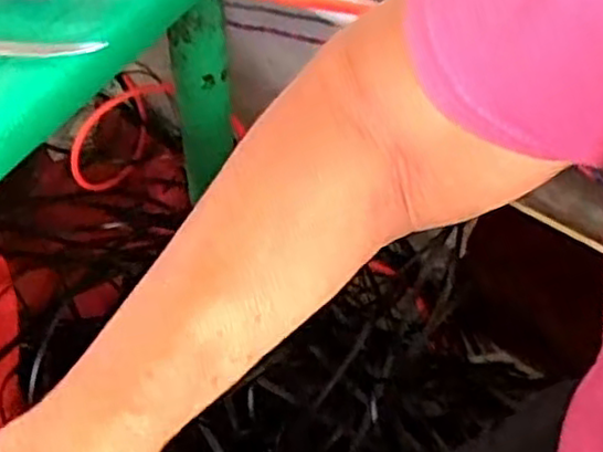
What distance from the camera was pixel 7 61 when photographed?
0.457 meters

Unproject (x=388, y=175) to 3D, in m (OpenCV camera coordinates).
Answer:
(0.034, -0.020, 0.311)

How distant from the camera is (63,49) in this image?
1.508 ft

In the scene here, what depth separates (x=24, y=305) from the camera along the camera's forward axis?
89.6cm

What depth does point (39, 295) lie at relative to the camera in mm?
891

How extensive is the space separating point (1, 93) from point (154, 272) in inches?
8.59

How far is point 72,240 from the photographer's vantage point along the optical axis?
947mm

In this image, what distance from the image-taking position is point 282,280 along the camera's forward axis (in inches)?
11.37

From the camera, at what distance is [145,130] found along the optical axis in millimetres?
1089

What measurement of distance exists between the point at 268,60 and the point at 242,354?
0.629 metres

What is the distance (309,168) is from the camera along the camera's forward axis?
0.300 m

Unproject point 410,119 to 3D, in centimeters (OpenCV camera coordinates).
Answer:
(4.0, -3.9, 29.5)

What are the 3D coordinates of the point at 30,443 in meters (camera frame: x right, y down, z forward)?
(-0.096, 0.077, 0.251)

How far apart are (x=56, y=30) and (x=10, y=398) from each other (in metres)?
0.414

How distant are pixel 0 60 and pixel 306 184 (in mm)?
262

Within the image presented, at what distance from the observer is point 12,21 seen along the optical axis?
48.8 cm
